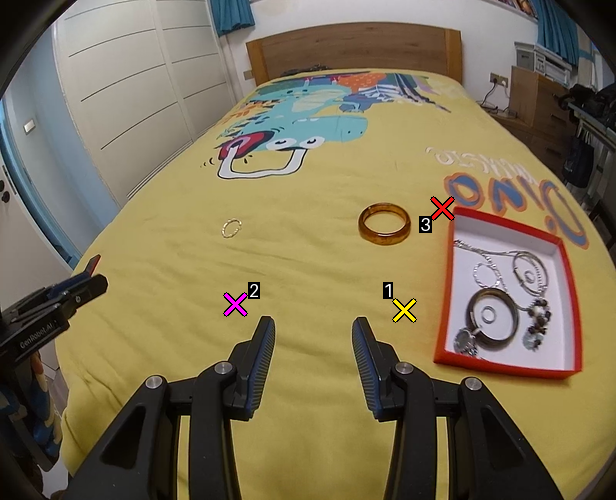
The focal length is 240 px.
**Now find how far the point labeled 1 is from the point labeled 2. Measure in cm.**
20.6 centimetres.

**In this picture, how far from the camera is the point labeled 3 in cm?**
32.5 centimetres.

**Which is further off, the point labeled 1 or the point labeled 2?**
The point labeled 2.

